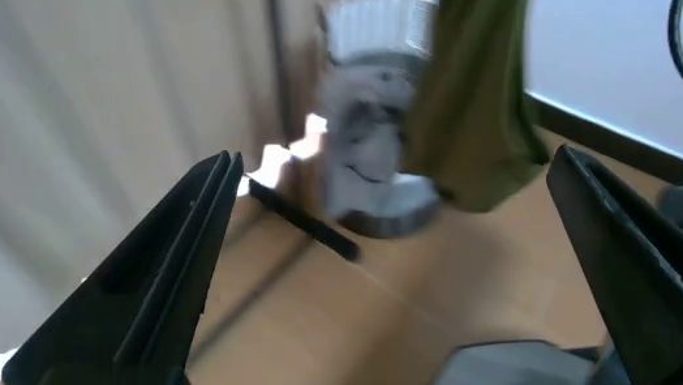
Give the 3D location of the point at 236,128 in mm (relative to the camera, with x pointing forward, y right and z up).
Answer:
(1060, -256, 159)

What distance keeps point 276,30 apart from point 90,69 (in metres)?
0.424

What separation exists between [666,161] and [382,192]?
1112mm

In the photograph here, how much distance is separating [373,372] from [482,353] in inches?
12.29

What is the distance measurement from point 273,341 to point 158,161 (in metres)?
0.453

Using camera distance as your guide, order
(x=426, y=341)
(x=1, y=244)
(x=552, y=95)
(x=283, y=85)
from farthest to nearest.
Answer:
(x=552, y=95) > (x=283, y=85) > (x=426, y=341) > (x=1, y=244)

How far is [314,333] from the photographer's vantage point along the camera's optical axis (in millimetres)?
943

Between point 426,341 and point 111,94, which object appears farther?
point 426,341

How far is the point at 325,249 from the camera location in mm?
1080

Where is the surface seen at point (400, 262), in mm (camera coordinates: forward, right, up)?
(1061, 148, -172)

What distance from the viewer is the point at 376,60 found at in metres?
1.152

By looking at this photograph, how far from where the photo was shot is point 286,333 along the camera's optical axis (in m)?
0.943

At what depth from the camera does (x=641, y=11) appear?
44.46 inches

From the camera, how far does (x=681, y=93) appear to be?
118.9cm

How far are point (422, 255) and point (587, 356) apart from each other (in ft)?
1.541

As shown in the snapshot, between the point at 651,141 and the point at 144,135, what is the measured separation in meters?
1.475

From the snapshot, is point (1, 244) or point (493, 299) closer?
point (1, 244)

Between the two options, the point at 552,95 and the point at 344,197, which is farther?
the point at 552,95

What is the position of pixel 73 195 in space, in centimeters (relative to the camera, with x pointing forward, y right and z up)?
(79.7, -48.4, -0.4)

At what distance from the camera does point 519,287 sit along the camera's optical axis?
1.029 metres

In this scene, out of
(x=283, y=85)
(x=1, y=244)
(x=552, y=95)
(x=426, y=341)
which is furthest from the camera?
(x=552, y=95)

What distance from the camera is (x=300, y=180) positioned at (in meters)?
1.225

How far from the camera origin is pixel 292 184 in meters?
1.214
